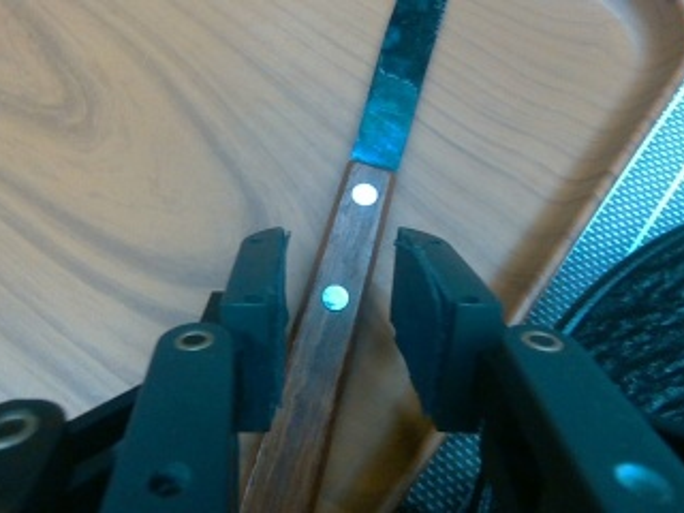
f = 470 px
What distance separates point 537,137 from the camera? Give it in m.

The range from the camera to point 537,137 is 0.135 meters.

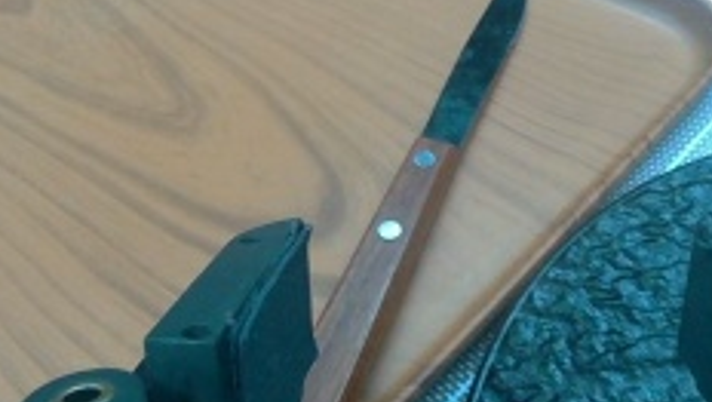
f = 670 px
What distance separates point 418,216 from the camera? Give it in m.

The range from the camera to point 418,216 is 0.172 meters.

